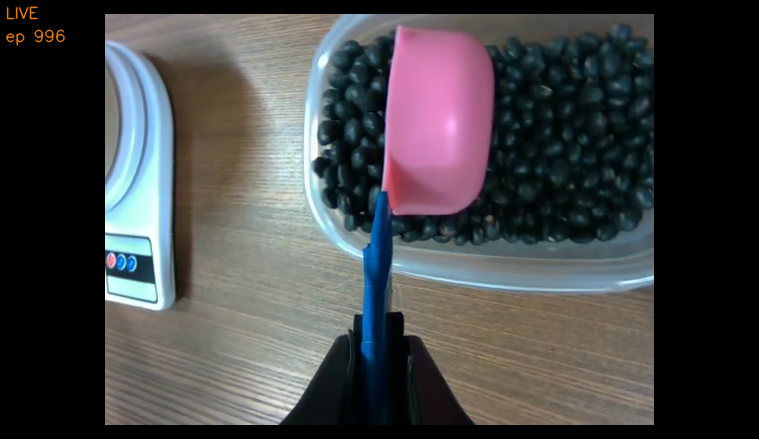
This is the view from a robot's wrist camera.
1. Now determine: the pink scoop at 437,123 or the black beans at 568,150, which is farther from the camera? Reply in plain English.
Comparing the pink scoop at 437,123 with the black beans at 568,150, the object at greater depth is the black beans.
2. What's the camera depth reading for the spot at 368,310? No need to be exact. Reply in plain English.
Looking through the camera, the spot at 368,310 is about 3 inches away.
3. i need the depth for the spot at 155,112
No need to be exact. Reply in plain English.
The z-distance from the camera to the spot at 155,112 is 11 inches.
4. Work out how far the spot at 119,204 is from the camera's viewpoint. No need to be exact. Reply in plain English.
The estimated depth of the spot at 119,204 from the camera is 12 inches.
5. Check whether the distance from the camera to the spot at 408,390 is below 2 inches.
no
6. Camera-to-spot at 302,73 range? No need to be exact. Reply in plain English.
In camera coordinates, the spot at 302,73 has a depth of 10 inches.
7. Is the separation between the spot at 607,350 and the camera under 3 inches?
no
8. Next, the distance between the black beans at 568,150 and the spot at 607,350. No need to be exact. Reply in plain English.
The vector from the black beans at 568,150 to the spot at 607,350 has a length of 4 inches.
